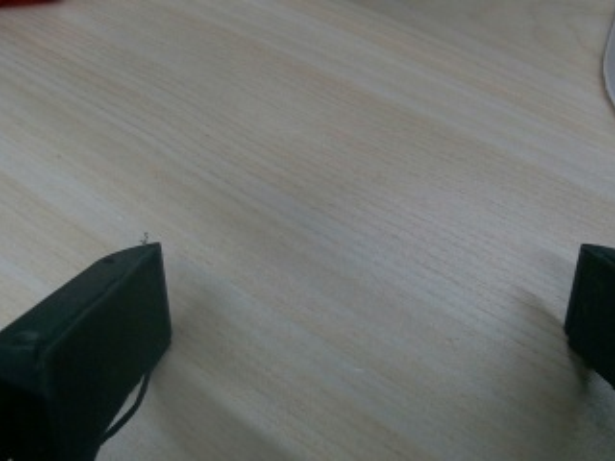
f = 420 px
- The spot at pixel (339, 310) is how far from the camera? Measure in centimeters.
= 9.9
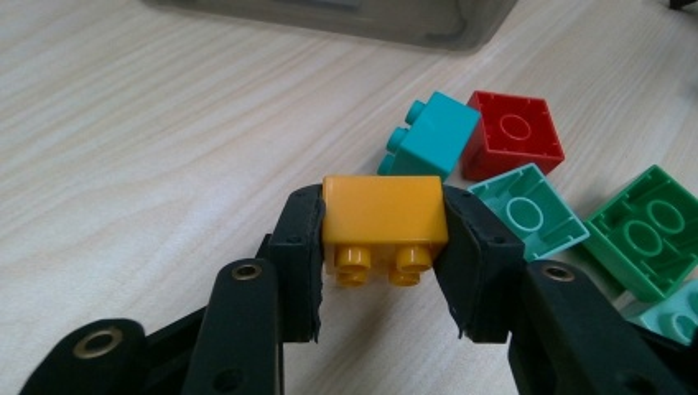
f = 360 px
- The spot at pixel (544, 364) is how far from the camera? Measure in centimeters.
= 6.4
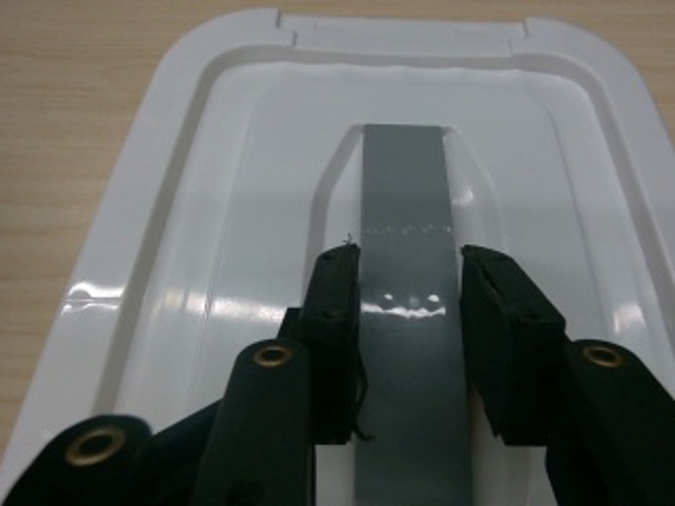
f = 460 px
- The spot at pixel (635, 49) is how far from the camera? Measure in centimeters.
= 16.7
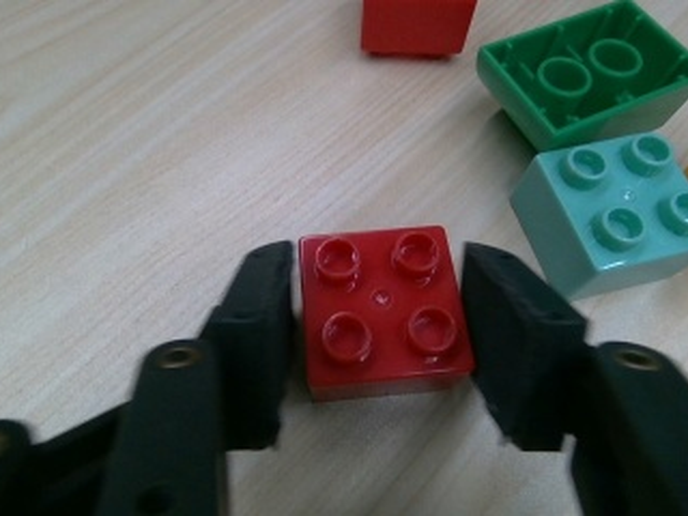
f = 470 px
- The spot at pixel (185, 209) is how far from the camera? Measure in centimeters.
= 12.5
